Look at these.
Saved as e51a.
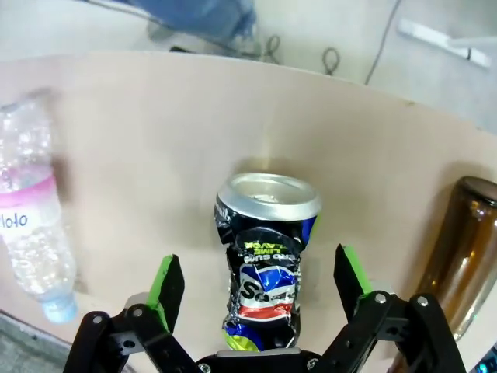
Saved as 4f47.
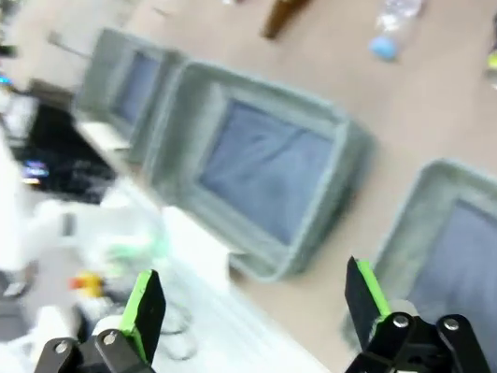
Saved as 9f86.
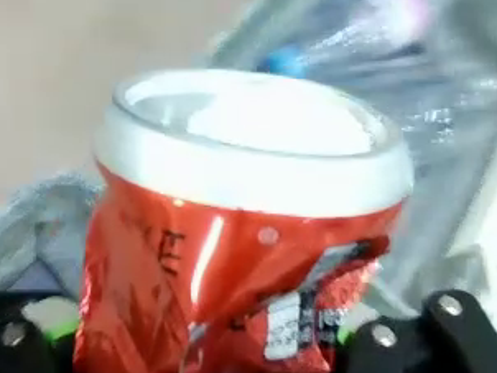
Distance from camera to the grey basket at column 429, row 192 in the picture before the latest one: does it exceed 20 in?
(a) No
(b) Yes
(a)
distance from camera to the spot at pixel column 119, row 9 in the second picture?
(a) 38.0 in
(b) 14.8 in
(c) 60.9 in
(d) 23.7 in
(c)
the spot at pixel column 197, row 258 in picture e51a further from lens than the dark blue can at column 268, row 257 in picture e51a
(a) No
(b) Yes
(b)
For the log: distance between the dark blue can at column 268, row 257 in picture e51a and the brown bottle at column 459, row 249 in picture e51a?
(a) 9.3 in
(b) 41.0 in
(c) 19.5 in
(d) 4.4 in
(d)
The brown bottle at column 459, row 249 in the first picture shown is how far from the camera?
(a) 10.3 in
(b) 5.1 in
(b)
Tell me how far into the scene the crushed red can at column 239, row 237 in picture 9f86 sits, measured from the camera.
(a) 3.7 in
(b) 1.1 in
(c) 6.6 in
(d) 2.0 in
(a)
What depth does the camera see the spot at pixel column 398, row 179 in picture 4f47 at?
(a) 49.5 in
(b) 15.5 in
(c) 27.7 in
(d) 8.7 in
(b)
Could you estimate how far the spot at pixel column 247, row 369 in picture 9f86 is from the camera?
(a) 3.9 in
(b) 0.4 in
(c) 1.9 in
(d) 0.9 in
(a)
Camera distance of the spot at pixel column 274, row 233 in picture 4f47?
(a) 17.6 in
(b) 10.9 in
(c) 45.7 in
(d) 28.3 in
(a)
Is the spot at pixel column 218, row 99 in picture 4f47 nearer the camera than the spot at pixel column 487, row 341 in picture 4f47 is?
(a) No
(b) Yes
(a)
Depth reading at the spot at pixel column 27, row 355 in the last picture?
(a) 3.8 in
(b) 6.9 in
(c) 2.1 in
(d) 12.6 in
(a)
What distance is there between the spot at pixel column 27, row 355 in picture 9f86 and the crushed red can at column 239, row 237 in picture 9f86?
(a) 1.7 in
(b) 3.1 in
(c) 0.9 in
(a)
